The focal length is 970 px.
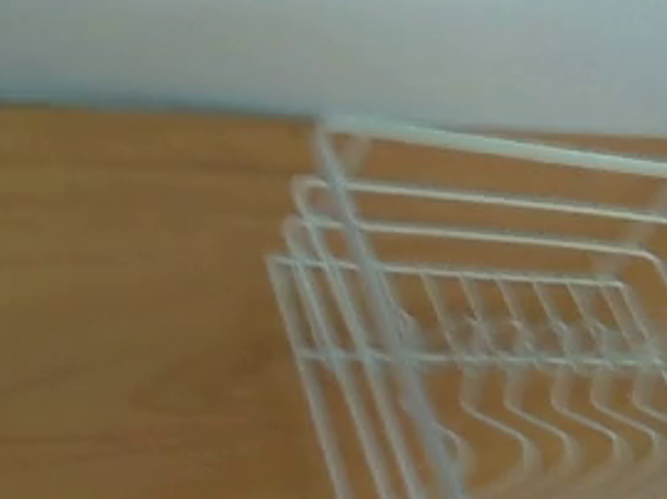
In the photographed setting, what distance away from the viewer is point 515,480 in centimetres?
53.9

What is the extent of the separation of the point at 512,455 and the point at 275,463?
0.494ft

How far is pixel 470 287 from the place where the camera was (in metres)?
0.626

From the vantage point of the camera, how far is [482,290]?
63.1 cm

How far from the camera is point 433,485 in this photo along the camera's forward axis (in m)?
0.508

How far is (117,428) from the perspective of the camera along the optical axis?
44.3cm

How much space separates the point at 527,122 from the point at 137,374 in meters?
0.438

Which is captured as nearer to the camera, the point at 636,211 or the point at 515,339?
the point at 515,339

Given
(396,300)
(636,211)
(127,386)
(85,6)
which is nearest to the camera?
(127,386)

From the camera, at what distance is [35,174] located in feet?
1.705

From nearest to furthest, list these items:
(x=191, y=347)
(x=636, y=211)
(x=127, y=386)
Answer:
(x=127, y=386) → (x=191, y=347) → (x=636, y=211)

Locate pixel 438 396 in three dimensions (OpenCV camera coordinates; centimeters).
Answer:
(5.9, 8.4, 55.3)

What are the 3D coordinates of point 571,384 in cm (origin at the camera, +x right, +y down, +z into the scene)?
(14.7, 8.5, 61.3)

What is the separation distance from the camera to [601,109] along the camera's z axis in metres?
0.816

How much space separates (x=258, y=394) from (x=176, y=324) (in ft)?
0.183

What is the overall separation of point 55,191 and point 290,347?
0.153 meters

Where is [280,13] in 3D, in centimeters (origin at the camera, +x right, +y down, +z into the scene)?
(-3.3, -14.1, 59.2)

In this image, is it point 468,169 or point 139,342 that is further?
point 468,169

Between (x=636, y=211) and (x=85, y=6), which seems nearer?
(x=85, y=6)

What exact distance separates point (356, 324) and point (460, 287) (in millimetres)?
92

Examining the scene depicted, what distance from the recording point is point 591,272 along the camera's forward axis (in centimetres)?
70.2

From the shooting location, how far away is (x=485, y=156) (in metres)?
0.736

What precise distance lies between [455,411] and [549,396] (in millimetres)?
76
